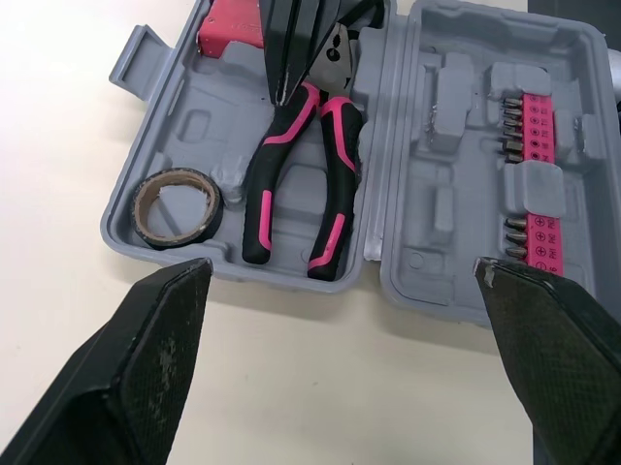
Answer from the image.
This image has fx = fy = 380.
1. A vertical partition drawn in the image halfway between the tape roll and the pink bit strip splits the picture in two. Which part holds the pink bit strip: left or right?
right
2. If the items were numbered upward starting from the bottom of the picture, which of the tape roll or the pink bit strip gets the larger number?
the tape roll
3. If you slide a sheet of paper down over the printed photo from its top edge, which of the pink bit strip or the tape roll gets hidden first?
the tape roll
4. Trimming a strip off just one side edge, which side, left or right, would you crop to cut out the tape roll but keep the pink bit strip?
left
